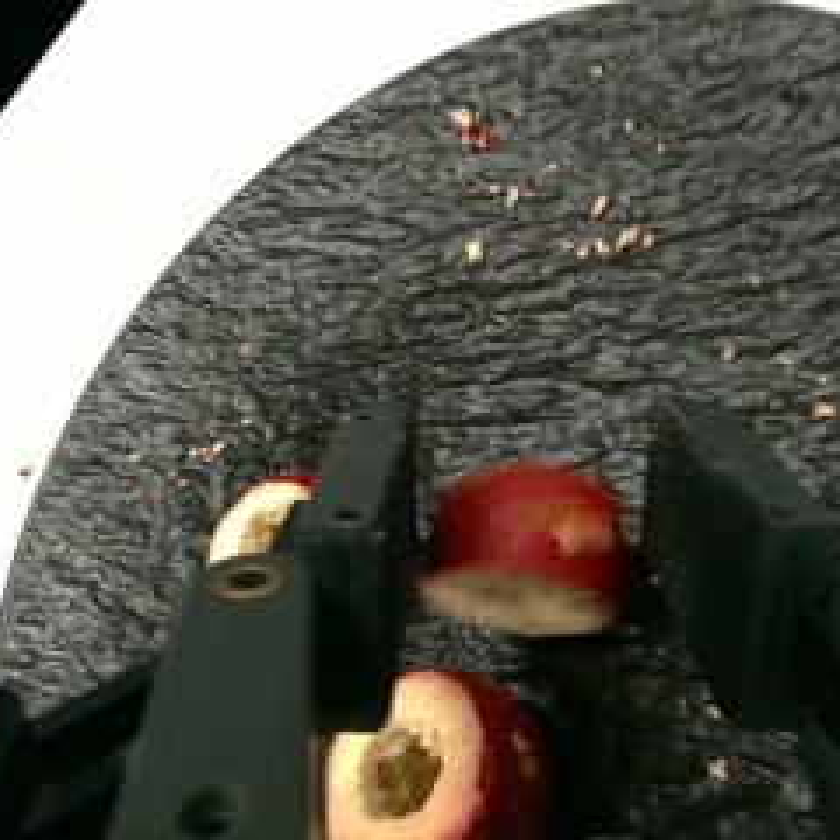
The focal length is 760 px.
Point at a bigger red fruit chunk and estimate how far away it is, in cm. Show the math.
Position in the image: (523, 575)
Edge pixels: (437, 532), (623, 563)
Size in the image = √((623 - 437)² + (563 - 532)²) = 189 px
Real size ≈ 2.3 cm
Distance from the camera = focal length · real size / size in the image = 760 · 2.3 / 189 = 9.2 cm
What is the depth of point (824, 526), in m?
0.07
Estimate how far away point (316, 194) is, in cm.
18.7
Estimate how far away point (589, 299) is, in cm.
14.0
